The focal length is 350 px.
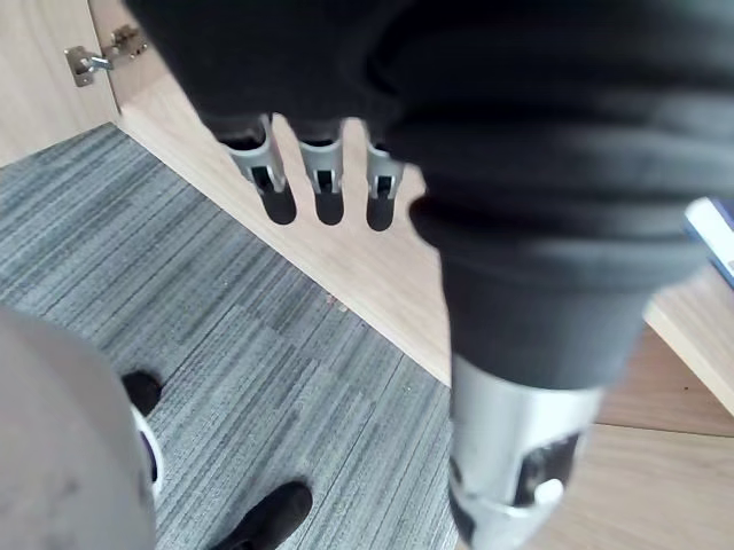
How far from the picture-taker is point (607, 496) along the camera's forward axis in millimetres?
445

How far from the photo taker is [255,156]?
0.418 ft

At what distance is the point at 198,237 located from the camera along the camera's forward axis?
0.56 m

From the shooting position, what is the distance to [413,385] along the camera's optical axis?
67.4 cm

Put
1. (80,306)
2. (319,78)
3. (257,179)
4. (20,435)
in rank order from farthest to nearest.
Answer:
(80,306)
(257,179)
(20,435)
(319,78)

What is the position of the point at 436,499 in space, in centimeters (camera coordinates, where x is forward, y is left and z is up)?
(65.0, -11.5, -40.7)

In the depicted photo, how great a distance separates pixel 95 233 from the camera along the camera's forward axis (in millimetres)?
498

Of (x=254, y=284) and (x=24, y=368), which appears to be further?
(x=254, y=284)

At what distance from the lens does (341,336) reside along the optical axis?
0.63 meters

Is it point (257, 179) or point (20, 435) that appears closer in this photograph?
point (20, 435)

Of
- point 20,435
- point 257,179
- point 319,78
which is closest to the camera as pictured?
point 319,78

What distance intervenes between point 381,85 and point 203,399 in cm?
56.5

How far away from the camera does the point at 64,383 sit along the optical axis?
130mm

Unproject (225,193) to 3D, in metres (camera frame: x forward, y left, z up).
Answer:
(0.545, 0.237, 0.144)

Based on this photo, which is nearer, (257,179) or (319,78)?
(319,78)

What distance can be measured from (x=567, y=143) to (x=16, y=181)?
67.5 centimetres

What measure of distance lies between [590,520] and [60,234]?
81.4cm

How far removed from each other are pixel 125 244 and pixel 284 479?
433mm

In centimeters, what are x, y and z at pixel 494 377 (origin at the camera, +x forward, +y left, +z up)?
(6.1, -2.1, -1.7)

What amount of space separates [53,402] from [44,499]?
3.3cm

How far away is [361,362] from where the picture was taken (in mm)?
636

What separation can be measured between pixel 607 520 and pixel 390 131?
572 mm

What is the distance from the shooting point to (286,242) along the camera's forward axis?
0.57m
